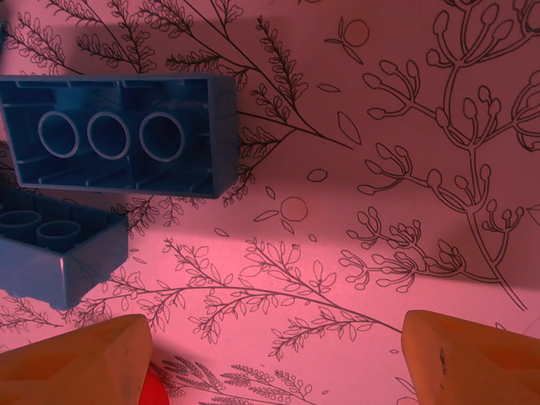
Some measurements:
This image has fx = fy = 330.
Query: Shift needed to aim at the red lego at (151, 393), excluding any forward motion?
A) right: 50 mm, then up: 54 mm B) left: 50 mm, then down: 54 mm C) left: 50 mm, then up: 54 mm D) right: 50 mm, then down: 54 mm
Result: B
